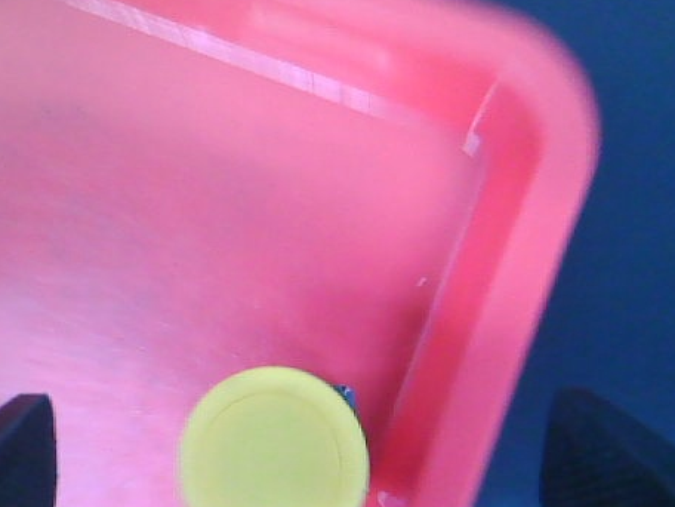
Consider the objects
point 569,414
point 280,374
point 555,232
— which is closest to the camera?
point 569,414

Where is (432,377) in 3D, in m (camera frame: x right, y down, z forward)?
(0.027, 0.036, 0.212)

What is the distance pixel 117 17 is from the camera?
250 millimetres

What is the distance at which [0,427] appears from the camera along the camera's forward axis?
3.91 inches

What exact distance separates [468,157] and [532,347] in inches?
2.49

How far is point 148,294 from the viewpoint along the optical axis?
230 mm

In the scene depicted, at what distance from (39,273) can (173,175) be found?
0.175 feet

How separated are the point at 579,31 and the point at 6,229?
200 millimetres

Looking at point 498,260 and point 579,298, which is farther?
point 579,298

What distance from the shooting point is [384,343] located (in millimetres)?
227

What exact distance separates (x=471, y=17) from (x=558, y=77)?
3.1cm

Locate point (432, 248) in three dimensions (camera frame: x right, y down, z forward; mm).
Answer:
(30, -2, 234)

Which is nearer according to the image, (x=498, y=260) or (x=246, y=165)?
(x=498, y=260)

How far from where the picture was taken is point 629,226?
23.6 centimetres

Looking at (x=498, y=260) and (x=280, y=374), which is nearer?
(x=280, y=374)

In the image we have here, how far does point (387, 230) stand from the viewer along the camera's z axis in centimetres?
23.5

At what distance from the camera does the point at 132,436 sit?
22.1 cm

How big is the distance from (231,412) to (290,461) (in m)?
0.015

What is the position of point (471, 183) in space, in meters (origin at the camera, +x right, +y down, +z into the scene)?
(0.043, -0.023, 0.239)

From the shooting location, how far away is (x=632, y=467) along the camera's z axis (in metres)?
0.095

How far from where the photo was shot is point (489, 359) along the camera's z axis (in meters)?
0.197

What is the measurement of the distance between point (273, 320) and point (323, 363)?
0.81 inches

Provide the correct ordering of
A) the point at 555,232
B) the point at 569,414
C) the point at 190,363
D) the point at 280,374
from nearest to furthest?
1. the point at 569,414
2. the point at 280,374
3. the point at 555,232
4. the point at 190,363
